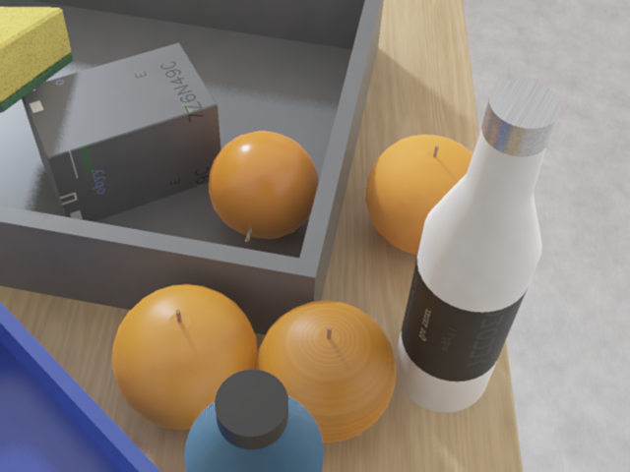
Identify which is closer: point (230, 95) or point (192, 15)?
point (230, 95)

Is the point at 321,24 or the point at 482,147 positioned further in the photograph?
the point at 321,24

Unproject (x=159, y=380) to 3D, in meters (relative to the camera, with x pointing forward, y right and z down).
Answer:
(0.452, -0.083, 0.077)

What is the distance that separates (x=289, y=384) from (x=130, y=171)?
205mm

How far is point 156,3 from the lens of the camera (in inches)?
28.31

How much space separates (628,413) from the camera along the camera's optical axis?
4.904 feet

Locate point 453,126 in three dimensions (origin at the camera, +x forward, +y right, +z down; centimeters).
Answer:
(67.0, 11.0, -8.7)

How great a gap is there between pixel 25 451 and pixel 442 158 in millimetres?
311

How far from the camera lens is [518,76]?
203.1 centimetres

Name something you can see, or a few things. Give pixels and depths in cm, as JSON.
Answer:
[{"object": "bottle", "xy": [477, 255], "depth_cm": 40.0}]

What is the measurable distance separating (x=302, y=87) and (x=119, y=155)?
0.189m

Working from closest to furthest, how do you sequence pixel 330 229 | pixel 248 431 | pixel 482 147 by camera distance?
pixel 248 431 → pixel 482 147 → pixel 330 229

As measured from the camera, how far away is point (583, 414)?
1.490 m

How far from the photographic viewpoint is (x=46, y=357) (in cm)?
47.4

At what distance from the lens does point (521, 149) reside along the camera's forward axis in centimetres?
35.4

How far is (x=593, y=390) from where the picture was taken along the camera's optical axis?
4.986ft

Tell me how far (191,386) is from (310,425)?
9.7cm

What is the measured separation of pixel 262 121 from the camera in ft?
2.171
